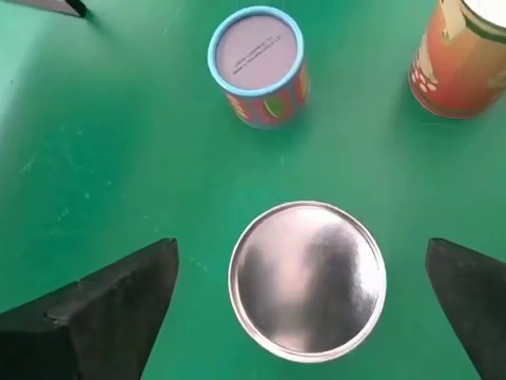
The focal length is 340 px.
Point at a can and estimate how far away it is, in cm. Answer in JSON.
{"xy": [254, 54], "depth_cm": 21.9}
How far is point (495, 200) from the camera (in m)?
0.23
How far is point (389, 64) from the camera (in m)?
0.26
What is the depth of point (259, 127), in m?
0.26
